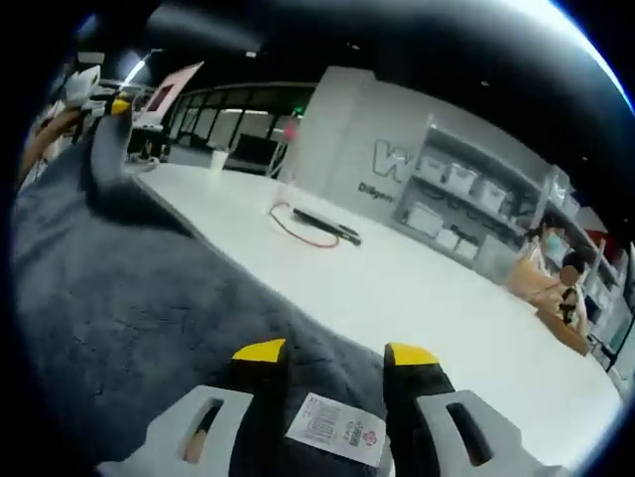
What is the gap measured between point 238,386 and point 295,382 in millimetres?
58

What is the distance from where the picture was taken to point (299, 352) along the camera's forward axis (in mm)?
132

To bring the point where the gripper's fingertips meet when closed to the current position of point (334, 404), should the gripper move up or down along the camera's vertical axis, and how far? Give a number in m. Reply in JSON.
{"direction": "down", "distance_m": 0.038}

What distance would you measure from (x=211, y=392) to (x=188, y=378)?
4.3 centimetres

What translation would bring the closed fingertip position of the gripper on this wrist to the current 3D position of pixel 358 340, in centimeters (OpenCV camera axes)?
(1.4, 2.4, 4.0)

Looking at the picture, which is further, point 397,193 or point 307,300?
point 397,193

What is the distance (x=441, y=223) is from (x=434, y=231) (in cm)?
11.6

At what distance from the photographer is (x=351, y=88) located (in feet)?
7.234

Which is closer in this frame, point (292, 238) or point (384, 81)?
point (292, 238)

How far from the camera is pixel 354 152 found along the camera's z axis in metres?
2.472

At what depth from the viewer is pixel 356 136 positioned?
2.405 meters

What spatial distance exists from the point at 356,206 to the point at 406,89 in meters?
1.783

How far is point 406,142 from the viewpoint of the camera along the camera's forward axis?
7.467ft

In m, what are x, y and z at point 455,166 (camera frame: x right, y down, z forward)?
(1.220, -0.780, 1.648)

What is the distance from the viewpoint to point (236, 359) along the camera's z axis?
0.080 metres

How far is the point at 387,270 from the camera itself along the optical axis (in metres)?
0.384

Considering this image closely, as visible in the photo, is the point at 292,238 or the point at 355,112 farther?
the point at 355,112

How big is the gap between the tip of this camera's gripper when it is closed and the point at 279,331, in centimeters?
5.0

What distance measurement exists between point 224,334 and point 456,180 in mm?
2128

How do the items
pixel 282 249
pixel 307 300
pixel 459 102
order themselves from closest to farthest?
pixel 307 300
pixel 282 249
pixel 459 102

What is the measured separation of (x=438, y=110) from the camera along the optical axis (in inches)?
78.75

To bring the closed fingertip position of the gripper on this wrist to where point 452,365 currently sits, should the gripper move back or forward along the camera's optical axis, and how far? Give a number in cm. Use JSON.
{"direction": "forward", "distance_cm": 3.8}

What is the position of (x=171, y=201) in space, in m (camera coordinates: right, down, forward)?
(-0.280, -0.083, 0.291)

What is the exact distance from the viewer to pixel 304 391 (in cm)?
10.5

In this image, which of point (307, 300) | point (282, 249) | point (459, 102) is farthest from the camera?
point (459, 102)

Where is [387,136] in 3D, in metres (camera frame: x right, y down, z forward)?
(0.742, -1.403, 2.327)

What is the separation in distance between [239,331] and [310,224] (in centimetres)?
36.4
